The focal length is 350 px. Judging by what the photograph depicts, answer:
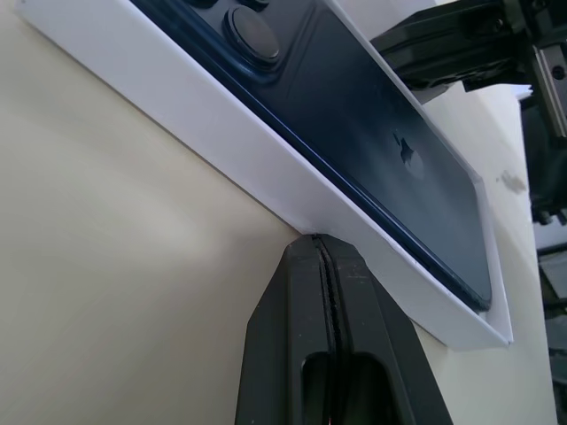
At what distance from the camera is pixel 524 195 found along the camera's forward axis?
0.33 meters

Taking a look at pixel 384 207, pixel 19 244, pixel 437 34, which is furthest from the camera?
pixel 437 34

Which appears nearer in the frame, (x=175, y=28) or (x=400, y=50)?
(x=175, y=28)

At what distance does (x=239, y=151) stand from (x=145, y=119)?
2.7 centimetres

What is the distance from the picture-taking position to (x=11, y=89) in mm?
73

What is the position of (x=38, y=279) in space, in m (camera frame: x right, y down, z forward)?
(-0.047, 0.012, 0.066)

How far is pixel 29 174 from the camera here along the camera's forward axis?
70 millimetres

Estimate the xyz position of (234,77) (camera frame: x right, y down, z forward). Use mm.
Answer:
(-11, -31, 78)

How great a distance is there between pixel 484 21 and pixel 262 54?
11.8 cm

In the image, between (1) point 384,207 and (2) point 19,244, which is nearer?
(2) point 19,244

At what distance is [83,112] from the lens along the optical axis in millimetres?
82

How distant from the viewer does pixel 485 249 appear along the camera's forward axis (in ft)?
0.50

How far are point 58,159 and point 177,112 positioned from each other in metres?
0.03

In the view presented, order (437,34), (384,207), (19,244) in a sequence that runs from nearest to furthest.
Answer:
(19,244), (384,207), (437,34)

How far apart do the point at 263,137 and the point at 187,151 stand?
0.03 meters

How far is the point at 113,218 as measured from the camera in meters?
0.08

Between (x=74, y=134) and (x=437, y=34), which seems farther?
(x=437, y=34)

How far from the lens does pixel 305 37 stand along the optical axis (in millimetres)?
110

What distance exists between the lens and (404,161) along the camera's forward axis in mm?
123

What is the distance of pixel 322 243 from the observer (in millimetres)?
83

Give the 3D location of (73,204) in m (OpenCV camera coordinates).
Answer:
(-0.044, -0.002, 0.073)

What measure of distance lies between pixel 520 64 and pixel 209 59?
146mm
